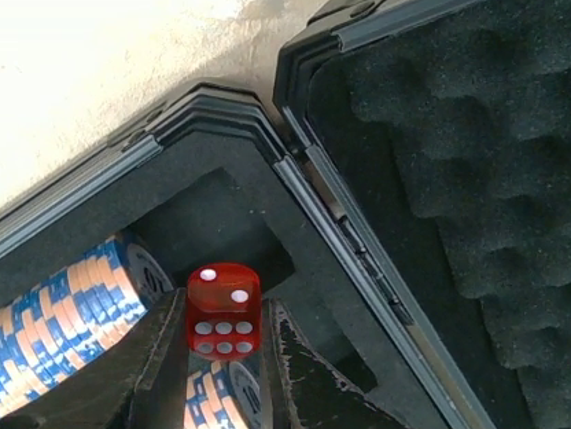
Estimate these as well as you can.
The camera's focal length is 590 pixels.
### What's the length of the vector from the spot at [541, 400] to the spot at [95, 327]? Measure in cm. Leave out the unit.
14.8

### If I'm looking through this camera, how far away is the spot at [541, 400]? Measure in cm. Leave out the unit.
20.3

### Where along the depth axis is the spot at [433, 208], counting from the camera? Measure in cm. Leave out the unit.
16.7

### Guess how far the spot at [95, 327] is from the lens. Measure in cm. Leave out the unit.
15.4

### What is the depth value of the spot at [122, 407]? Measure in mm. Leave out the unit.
77

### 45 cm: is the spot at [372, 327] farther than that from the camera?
No.

